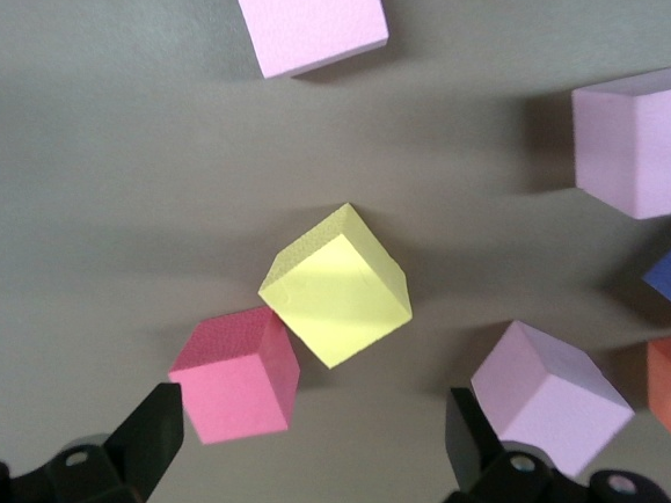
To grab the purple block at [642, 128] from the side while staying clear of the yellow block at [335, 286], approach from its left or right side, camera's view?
right
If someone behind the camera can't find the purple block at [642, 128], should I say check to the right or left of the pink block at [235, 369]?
right
